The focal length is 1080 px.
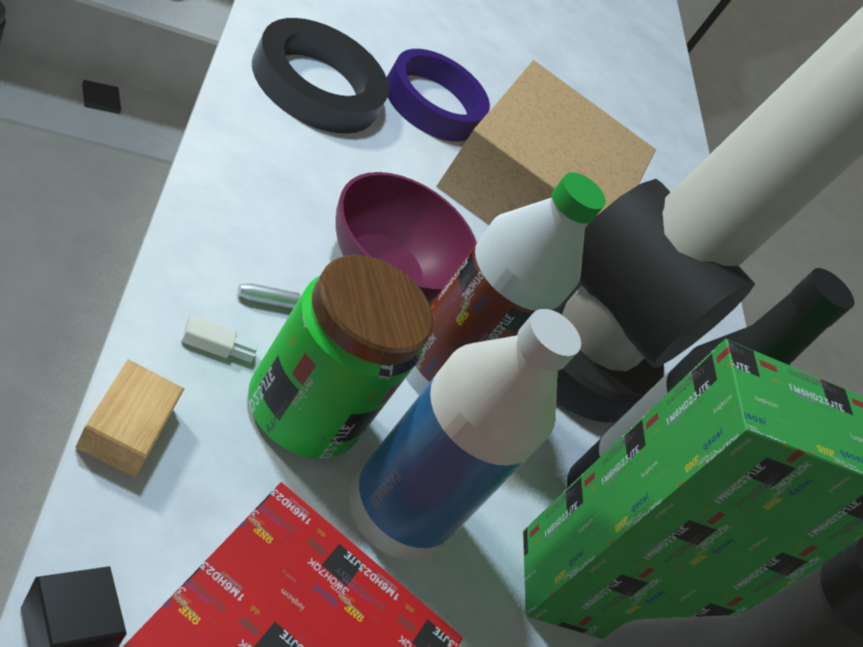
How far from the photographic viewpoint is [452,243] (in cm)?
81.3

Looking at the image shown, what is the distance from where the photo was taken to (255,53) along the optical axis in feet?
2.881

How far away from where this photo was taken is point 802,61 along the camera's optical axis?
3710 mm

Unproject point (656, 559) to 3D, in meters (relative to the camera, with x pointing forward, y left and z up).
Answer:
(0.608, -0.127, -0.133)

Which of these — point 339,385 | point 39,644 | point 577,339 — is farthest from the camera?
point 339,385

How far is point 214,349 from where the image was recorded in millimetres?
667

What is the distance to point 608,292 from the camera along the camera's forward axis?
75.2 cm

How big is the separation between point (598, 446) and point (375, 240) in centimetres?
22.8

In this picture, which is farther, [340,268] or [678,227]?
[678,227]

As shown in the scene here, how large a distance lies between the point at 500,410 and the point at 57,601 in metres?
0.230

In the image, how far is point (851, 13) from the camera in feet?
14.223

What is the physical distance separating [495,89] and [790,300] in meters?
0.501

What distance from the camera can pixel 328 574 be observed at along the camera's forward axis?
0.585 metres

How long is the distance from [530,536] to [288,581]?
18.2 centimetres

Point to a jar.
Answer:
[340,356]

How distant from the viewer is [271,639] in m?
0.545

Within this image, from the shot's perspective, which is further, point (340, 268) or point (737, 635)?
point (340, 268)

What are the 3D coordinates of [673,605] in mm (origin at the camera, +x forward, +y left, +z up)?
(643, -144, -168)
